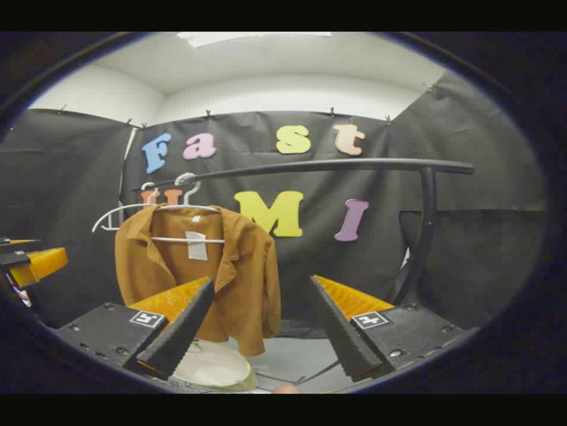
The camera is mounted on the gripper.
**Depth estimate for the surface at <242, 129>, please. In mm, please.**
862 millimeters

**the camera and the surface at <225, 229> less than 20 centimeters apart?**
nope

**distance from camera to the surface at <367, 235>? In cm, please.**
90.0 centimeters

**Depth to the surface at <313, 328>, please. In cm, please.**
77.7 centimeters

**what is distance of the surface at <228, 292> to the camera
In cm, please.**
39.6 centimeters

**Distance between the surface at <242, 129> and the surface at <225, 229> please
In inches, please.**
28.6 inches

